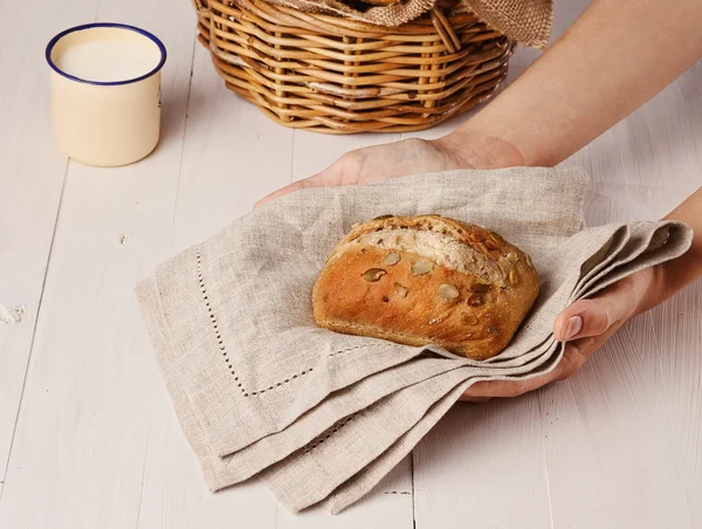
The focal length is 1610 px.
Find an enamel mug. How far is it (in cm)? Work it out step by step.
Position in the image: (105, 93)
Opposite edges: (104, 23), (108, 165)
Span in pixels = √((108 - 104)² + (165 - 23)²) = 142 px
Actual span ≈ 9.3 cm
Depth = focal length · actual span / span in pixels = 1610 · 9.3 / 142 = 105.4 cm
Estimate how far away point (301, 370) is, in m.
0.865
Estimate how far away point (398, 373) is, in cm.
85.3
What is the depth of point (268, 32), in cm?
107.4
